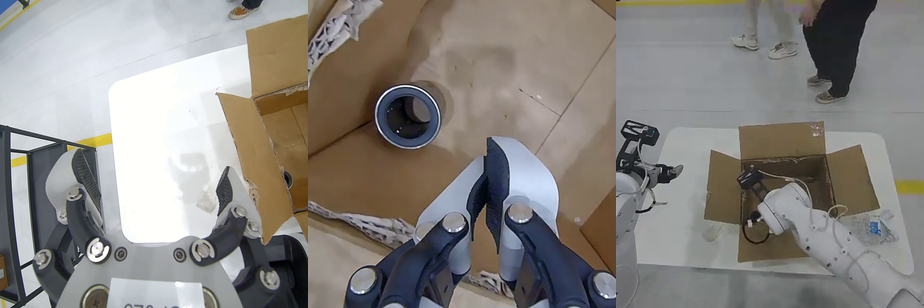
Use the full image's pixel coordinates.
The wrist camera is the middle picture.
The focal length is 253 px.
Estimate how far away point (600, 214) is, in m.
0.309
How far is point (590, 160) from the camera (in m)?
0.298
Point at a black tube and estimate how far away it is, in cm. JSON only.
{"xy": [408, 122], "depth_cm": 22.6}
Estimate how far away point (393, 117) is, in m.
0.209
